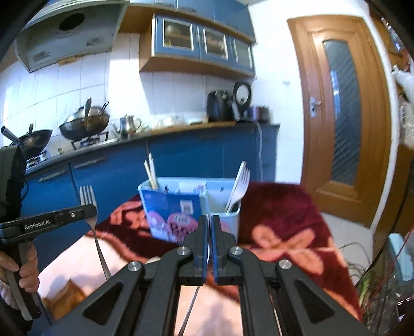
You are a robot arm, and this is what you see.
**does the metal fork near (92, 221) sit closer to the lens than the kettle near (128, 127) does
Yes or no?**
Yes

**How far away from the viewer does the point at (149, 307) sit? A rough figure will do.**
4 cm

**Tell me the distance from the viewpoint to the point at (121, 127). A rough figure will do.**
94 cm

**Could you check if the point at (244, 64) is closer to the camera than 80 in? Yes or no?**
Yes

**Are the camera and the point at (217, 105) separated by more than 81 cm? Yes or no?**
Yes

